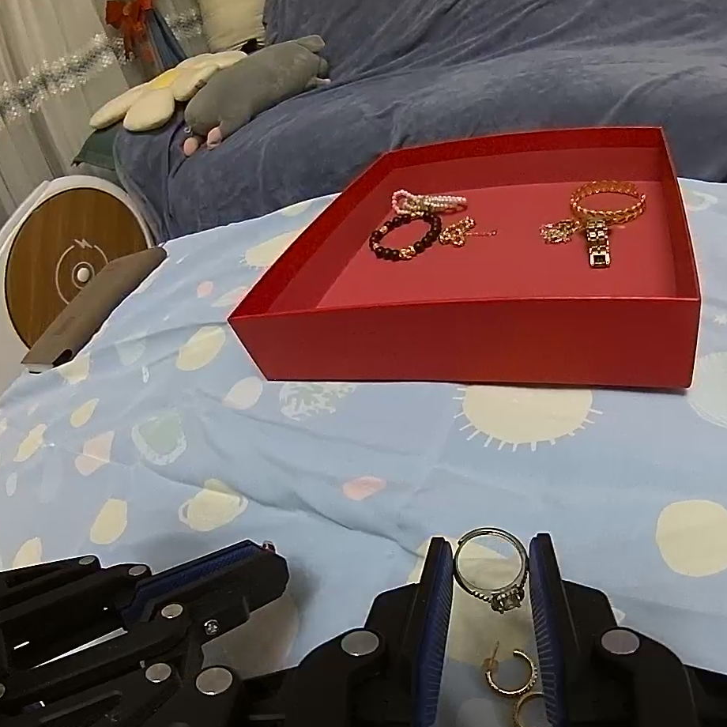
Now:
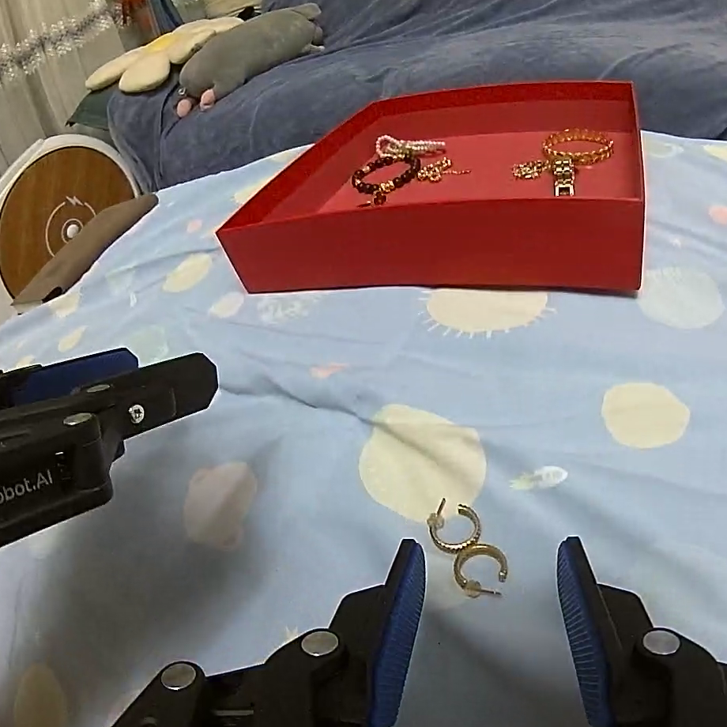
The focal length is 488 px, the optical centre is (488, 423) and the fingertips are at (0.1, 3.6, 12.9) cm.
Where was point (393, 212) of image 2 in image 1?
[420, 307]
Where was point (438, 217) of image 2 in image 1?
[470, 311]
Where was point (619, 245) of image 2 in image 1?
[670, 341]
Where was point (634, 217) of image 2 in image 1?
[688, 314]
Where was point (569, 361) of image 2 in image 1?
[620, 477]
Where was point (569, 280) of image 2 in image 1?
[615, 377]
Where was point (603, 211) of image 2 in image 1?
[654, 308]
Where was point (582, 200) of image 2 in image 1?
[631, 297]
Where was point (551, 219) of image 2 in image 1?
[595, 313]
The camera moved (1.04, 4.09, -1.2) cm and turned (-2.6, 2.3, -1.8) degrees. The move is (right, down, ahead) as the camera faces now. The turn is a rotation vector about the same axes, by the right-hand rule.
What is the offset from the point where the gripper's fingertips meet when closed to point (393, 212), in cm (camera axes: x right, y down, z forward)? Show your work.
Same point in image 1: (420, 307)
Lens distortion: too large to triangulate
Depth by eye ≈ 21.4 cm
Right of the camera ≈ -4.5 cm
Down from the camera ≈ -10.0 cm
Offset = (right, down, depth) - fingertips = (-4.5, -10.0, 21.4) - (0.1, 3.6, 12.9) = (-4.6, -13.6, 8.5) cm
Would the fingertips close on that exact spot? no
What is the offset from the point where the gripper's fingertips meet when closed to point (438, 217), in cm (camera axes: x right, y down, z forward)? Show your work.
Same point in image 1: (470, 311)
Lens distortion: too large to triangulate
Depth by eye ≈ 21.2 cm
Right of the camera ≈ -2.3 cm
Down from the camera ≈ -9.6 cm
Offset = (right, down, depth) - fingertips = (-2.3, -9.6, 21.2) - (0.1, 3.6, 12.9) = (-2.4, -13.2, 8.3) cm
Would the fingertips close on that exact spot? no
